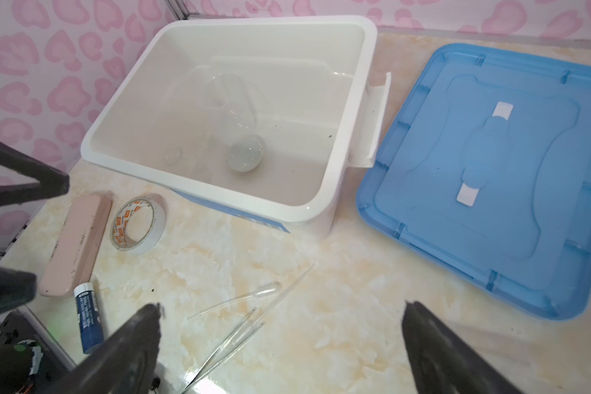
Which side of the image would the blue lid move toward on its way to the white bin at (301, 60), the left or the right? Left.
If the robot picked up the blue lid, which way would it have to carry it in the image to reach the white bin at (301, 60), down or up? Up.
